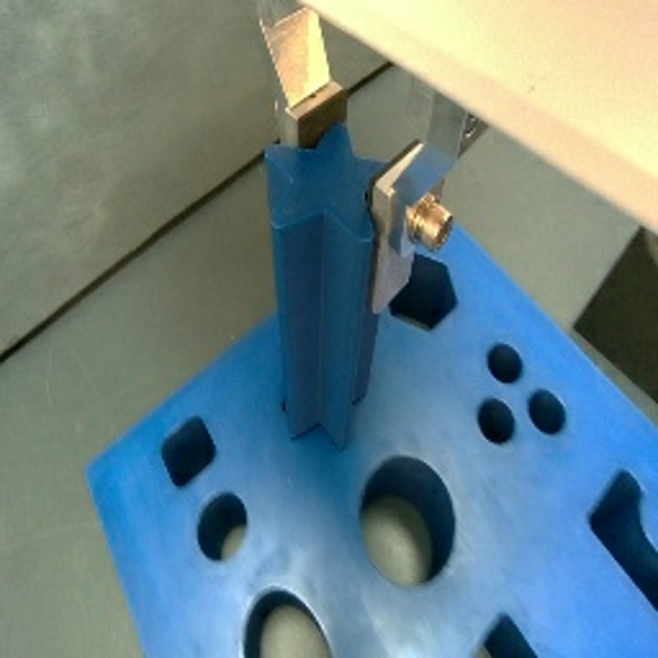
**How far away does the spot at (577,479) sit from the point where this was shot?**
185 mm

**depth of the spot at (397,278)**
132 mm

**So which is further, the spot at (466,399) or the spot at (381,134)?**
The spot at (381,134)

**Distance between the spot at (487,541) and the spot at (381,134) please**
279 mm

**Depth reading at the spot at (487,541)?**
175 mm

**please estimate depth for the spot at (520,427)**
196 mm

